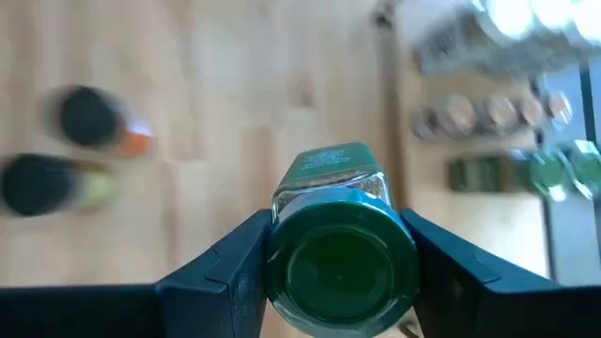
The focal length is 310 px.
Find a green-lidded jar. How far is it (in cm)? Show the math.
Pixel: (343, 263)
Edge pixels: (268, 240), (413, 240)
Span in the image = 413 − 268 = 145 px
True span ≈ 3.9 cm
Depth = focal length × true span / span in the image = 310 × 3.9 / 145 = 8.3 cm
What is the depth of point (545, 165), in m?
0.266
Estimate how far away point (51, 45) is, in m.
0.306
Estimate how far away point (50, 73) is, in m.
0.304
